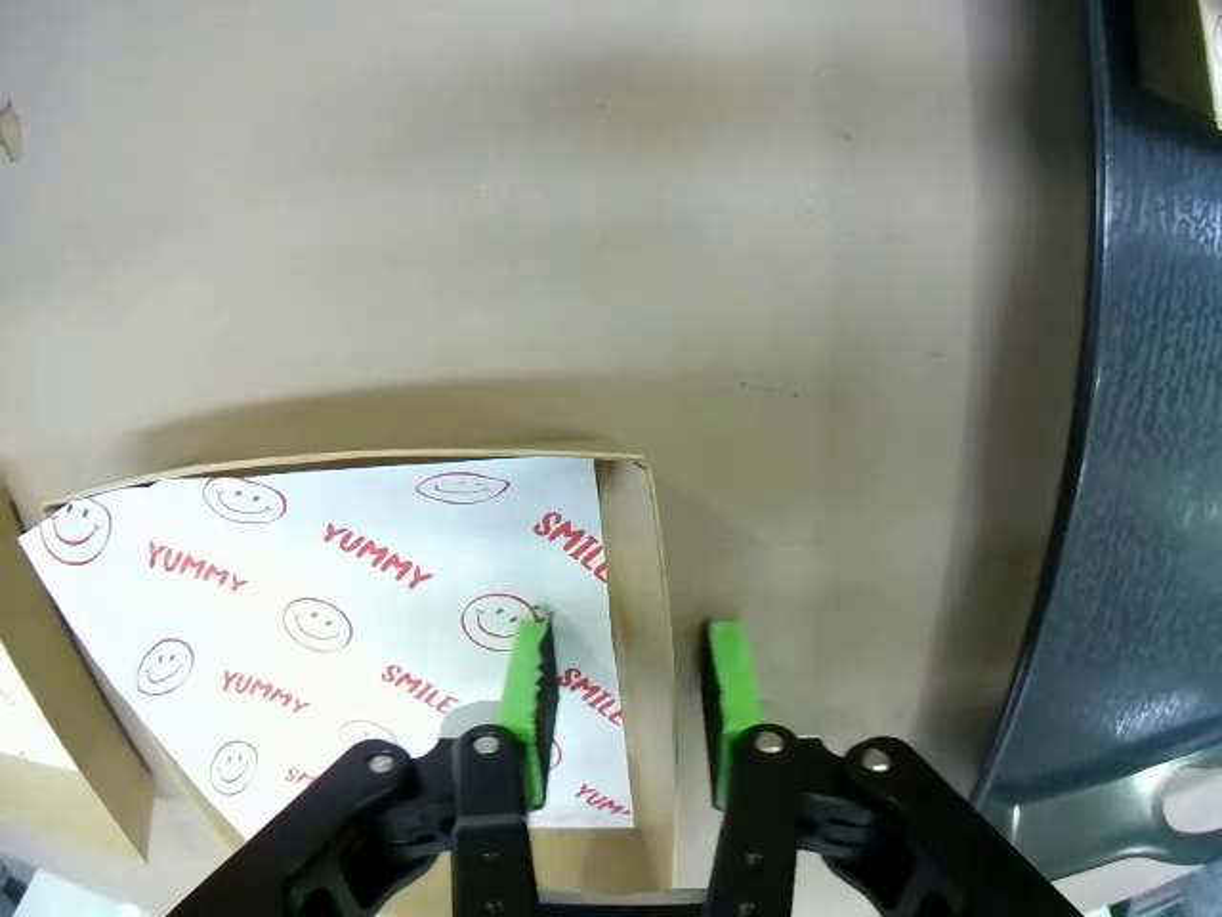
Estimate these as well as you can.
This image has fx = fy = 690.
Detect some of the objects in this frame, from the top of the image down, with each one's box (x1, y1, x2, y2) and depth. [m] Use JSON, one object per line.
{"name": "black plastic tray", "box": [974, 0, 1222, 875], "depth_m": 0.156}
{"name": "cardboard box", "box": [48, 449, 676, 915], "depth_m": 0.182}
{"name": "white printed paper", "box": [21, 457, 632, 837], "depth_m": 0.155}
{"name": "cardboard box", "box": [0, 483, 155, 860], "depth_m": 0.166}

